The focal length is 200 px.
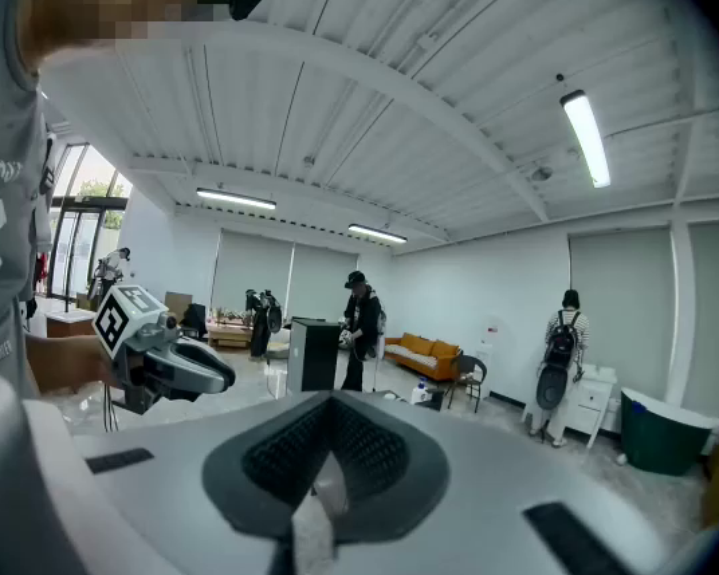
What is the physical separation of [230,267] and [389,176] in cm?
364.5

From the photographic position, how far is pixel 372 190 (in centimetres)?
269.3

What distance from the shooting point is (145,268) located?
2.796m

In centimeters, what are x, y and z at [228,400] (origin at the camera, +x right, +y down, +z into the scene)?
(-140.7, 125.0, 176.7)

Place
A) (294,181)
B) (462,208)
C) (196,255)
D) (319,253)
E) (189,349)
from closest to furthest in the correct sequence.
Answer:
(189,349)
(294,181)
(462,208)
(196,255)
(319,253)

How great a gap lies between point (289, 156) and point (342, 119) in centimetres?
81.4

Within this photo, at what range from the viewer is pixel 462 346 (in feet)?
11.246

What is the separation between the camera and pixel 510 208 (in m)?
2.567

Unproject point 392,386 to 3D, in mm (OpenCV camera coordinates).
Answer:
(536, 1528, 2964)

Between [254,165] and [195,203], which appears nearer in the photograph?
[254,165]

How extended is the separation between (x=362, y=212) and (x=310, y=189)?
0.839m

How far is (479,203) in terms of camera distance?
2.608m

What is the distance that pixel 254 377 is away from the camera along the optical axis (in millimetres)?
2449

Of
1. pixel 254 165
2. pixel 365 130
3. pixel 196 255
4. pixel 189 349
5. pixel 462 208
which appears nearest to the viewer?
pixel 189 349

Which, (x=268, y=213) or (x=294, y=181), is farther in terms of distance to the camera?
(x=268, y=213)

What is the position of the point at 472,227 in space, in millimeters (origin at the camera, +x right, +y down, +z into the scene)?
(2018, -1062, 3374)

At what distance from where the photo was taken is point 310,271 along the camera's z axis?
4718 mm

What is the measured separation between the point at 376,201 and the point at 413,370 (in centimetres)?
315.8

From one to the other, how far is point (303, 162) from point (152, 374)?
2.494 m

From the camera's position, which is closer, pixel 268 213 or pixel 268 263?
pixel 268 213

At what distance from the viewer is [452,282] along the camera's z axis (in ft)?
12.609

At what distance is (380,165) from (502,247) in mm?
2415

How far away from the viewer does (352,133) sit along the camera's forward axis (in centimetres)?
165.3
